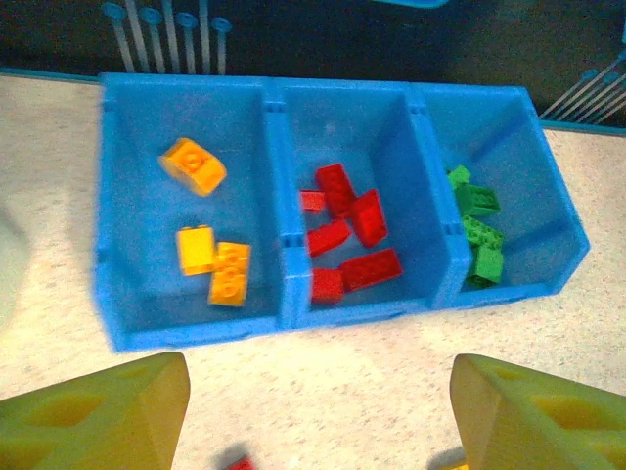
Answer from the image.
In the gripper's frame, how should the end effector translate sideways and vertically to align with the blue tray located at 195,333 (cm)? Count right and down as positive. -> (-10.8, 15.5)
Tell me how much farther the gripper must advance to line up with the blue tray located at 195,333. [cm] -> 18.7
